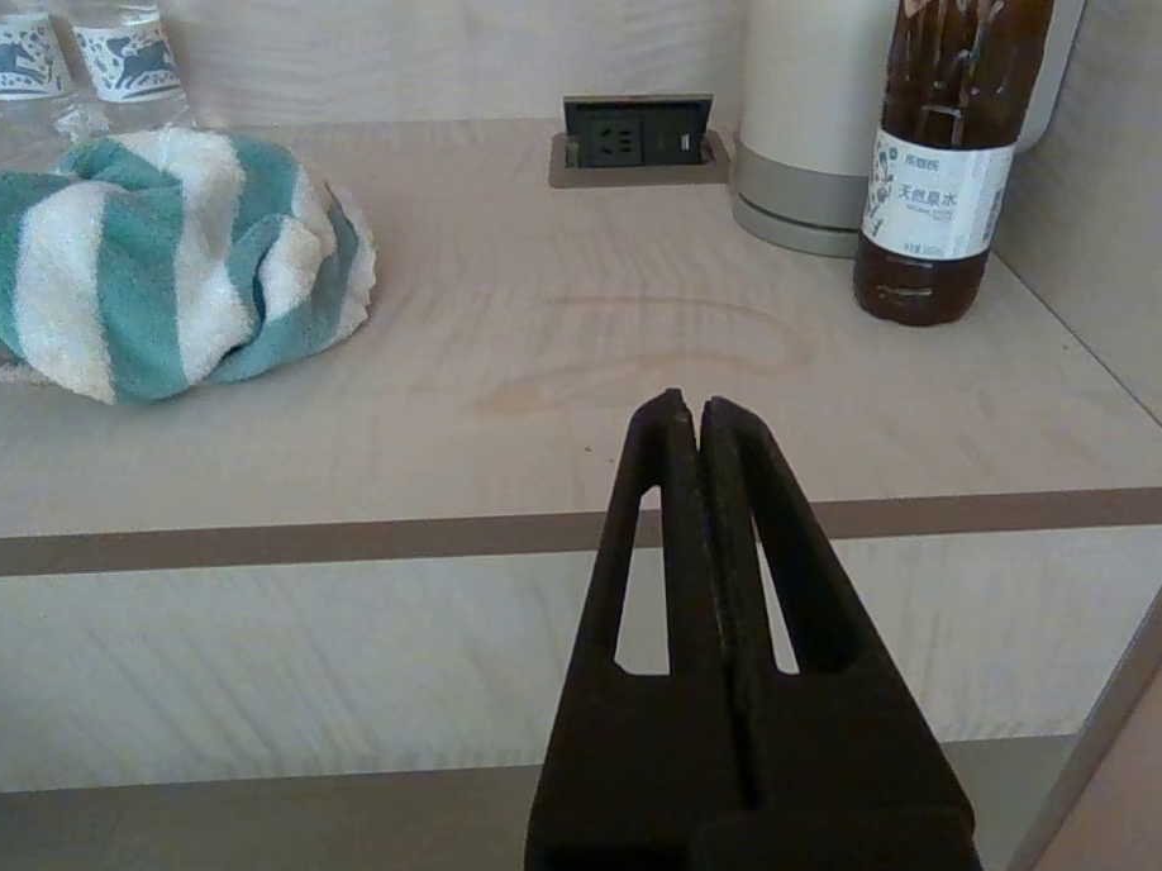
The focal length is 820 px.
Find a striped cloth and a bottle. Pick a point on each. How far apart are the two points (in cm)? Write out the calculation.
Striped cloth: pixel (143, 274), depth ~ 33.4 cm
Bottle: pixel (970, 42), depth ~ 32.3 cm
Difference across the image ~ 35.0 cm
Depth difference = 33.4 - 32.3 = 1.1 cm
Distance = sqrt(difference across the image**2 + depth difference**2) = sqrt(35.0**2 + 1.1**2) = 35.0 cm
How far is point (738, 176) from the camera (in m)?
0.499
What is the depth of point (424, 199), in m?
0.552
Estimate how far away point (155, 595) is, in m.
0.309
